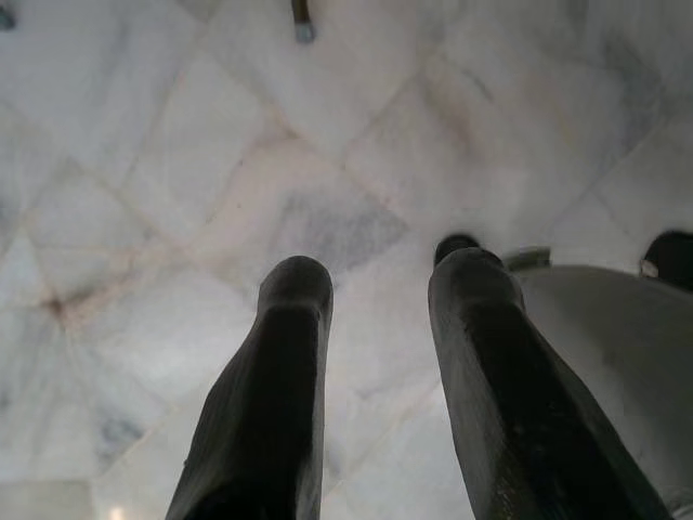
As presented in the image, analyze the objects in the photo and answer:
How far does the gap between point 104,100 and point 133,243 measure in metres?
0.205

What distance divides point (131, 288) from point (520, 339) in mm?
687

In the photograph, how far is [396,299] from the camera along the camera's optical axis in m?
0.606

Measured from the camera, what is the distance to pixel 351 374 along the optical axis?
0.630m

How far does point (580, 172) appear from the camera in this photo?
0.559 meters

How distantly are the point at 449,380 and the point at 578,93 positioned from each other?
580 mm

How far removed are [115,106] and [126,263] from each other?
22.4cm

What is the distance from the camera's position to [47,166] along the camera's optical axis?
0.648 meters

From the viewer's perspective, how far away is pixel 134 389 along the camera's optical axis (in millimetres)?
679

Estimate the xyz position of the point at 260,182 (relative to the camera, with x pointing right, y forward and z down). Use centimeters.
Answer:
(-12.3, 60.9, -10.4)

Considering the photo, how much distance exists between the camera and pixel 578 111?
0.550 m

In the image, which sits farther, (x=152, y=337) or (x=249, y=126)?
(x=152, y=337)

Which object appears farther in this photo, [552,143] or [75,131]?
[75,131]

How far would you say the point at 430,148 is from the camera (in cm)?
57.6

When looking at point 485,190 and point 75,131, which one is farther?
point 75,131

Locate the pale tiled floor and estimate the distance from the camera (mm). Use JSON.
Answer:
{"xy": [162, 163], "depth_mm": 623}

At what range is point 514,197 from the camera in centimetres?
57.1

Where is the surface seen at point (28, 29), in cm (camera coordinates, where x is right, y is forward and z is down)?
(-45.3, 62.4, -32.1)
